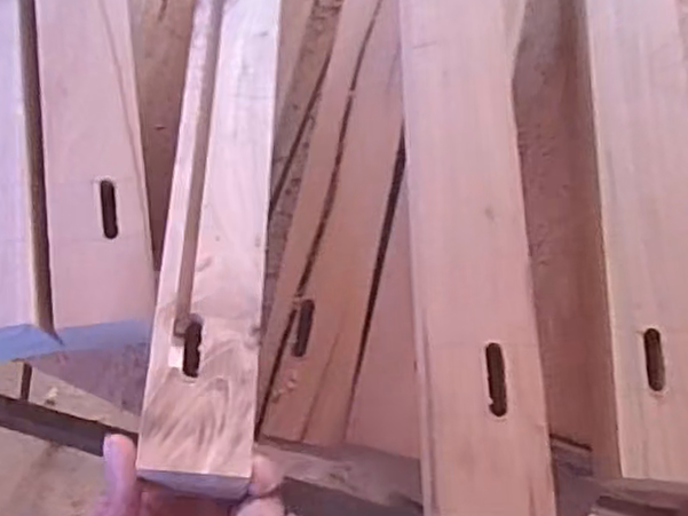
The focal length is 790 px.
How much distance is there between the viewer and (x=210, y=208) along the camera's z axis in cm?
47.1

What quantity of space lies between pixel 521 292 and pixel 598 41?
0.736 ft

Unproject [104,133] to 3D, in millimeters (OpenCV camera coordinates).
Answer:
(-148, -77, 476)

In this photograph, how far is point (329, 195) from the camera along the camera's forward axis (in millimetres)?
534

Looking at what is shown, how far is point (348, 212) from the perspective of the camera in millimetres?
529

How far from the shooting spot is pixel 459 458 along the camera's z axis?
41.1cm

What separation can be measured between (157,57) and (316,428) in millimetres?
333

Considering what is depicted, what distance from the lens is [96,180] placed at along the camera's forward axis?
464mm

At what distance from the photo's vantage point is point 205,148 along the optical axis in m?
0.490

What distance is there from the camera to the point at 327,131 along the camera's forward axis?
1.816 ft

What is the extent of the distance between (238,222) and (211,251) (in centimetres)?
2.6

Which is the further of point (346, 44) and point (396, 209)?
point (346, 44)

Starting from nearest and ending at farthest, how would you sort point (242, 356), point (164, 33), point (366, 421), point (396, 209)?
point (242, 356) → point (366, 421) → point (396, 209) → point (164, 33)

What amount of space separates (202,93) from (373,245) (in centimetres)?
14.9

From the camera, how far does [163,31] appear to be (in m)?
0.637

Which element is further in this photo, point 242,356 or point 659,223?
point 659,223

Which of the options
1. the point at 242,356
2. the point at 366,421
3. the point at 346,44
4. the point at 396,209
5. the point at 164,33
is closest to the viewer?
the point at 242,356

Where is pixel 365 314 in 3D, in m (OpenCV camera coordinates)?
(0.013, 0.035, 0.505)

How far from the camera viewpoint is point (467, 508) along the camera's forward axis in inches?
15.76

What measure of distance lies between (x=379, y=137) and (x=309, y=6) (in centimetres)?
17.1

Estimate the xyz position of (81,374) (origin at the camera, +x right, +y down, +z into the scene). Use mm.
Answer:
(-210, 94, 616)

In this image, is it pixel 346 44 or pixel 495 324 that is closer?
pixel 495 324

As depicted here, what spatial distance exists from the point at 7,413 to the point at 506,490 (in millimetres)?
661
